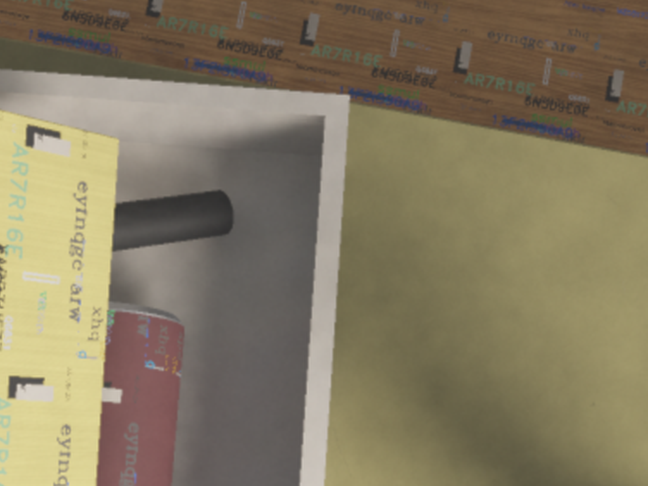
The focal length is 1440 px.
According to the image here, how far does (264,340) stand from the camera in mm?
788

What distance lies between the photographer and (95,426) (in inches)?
26.69

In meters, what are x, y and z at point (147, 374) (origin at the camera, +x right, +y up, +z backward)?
(-0.088, -0.066, -0.718)

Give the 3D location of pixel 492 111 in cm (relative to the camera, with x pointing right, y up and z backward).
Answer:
(20.3, 15.9, -174.2)

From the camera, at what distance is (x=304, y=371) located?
78.5 centimetres

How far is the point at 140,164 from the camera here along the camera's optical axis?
2.660ft

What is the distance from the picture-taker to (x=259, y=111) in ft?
2.439

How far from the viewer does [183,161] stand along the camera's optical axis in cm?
81.1

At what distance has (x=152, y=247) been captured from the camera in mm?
800

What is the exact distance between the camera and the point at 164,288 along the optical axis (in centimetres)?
79.5

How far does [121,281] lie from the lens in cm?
79.6
